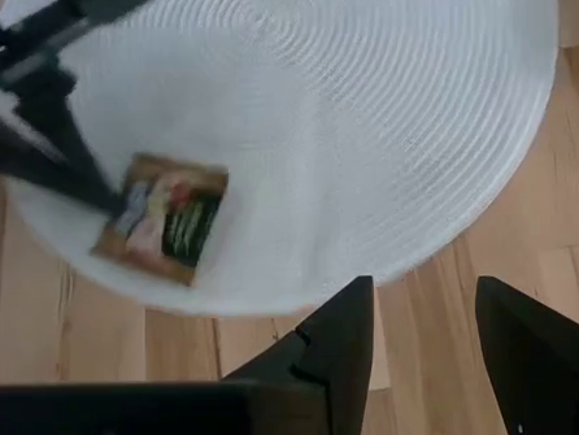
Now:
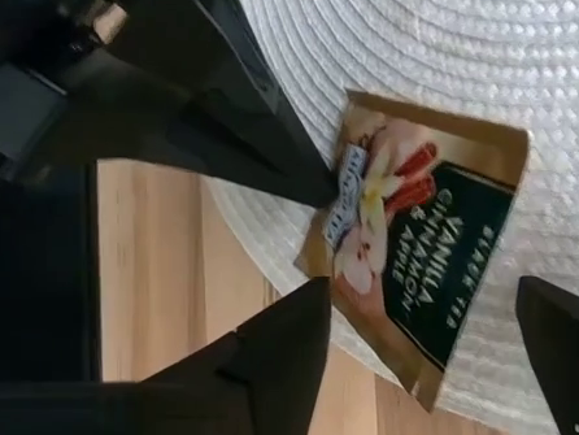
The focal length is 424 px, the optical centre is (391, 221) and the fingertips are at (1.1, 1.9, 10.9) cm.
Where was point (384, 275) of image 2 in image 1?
[163, 237]
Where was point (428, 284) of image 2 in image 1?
[187, 234]
